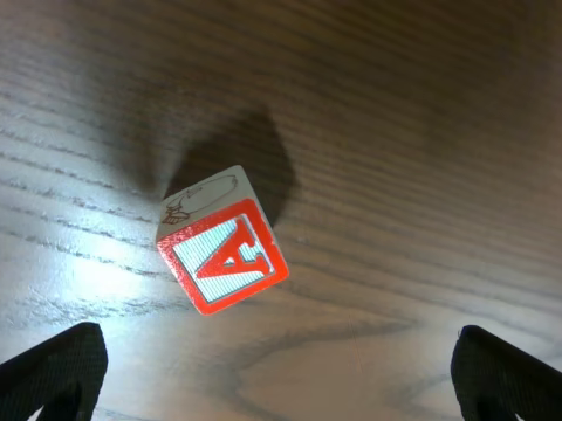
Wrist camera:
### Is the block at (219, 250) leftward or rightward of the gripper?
left

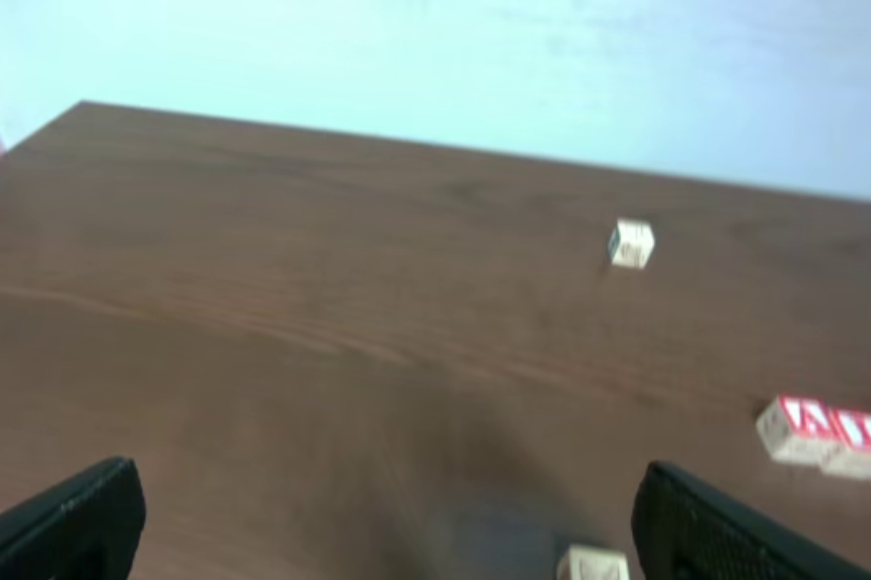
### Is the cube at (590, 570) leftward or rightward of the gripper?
right

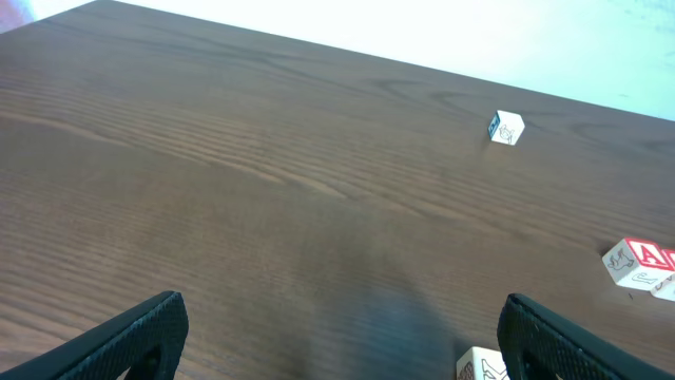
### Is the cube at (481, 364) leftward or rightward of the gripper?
right

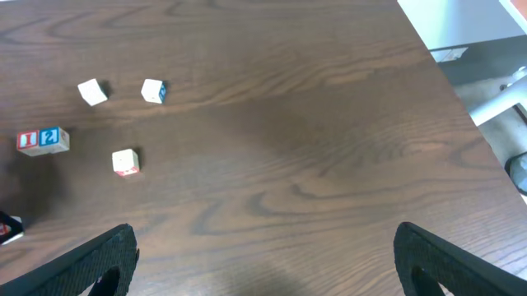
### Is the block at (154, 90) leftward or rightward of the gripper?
left

